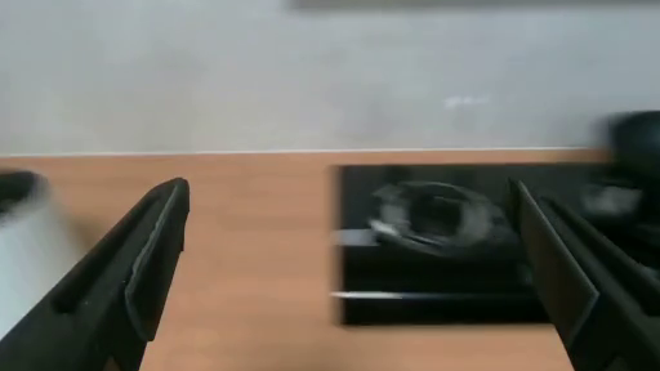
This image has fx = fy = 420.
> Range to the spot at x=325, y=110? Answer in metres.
0.879 meters
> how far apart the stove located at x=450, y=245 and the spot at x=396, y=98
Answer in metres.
0.350 meters
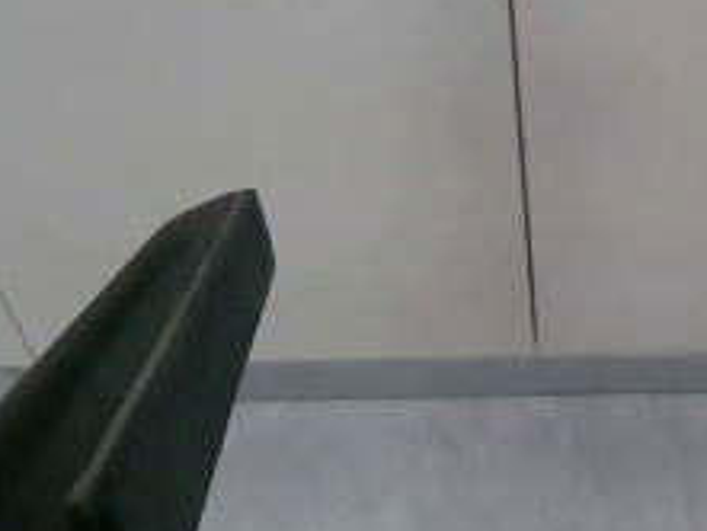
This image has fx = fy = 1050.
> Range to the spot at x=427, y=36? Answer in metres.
0.640 meters
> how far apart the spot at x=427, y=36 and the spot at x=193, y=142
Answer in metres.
0.185 meters
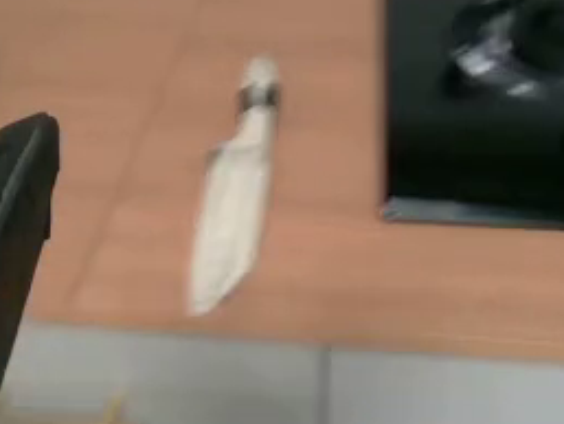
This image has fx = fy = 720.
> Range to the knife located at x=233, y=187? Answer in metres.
0.492 meters
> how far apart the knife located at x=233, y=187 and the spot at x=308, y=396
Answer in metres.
0.153 meters
